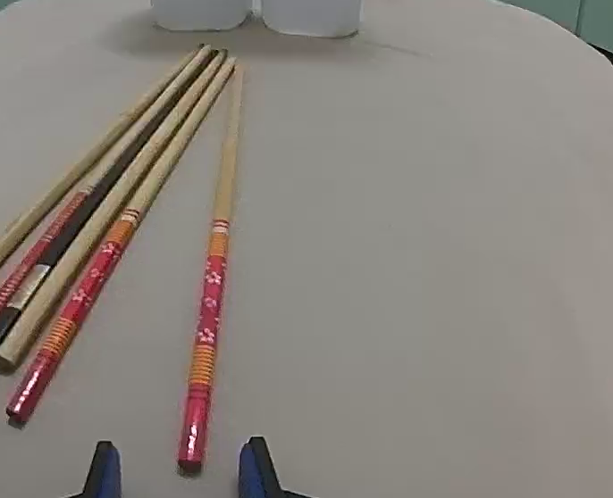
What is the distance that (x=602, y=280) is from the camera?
17.6cm

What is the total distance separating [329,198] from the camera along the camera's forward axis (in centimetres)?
20.1

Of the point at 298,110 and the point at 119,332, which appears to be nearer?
the point at 119,332

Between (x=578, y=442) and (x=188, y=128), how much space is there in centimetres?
19.3

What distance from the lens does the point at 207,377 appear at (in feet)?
0.44

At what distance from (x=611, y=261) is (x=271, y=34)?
9.84 inches

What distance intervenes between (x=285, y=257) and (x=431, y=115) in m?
0.13

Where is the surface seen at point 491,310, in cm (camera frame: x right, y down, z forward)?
(5.8, 1.7, 16.2)

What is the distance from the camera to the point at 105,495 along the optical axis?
94 mm

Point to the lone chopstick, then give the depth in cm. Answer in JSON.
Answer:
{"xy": [212, 278], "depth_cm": 16.2}

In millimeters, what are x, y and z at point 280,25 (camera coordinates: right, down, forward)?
(-11, -147, 340)

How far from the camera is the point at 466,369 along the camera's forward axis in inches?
5.72

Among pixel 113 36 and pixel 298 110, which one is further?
pixel 113 36

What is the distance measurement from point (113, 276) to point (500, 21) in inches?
14.53

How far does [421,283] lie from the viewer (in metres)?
0.17

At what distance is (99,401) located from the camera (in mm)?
131

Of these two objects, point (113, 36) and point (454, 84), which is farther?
point (113, 36)

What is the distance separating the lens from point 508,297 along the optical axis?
0.17m
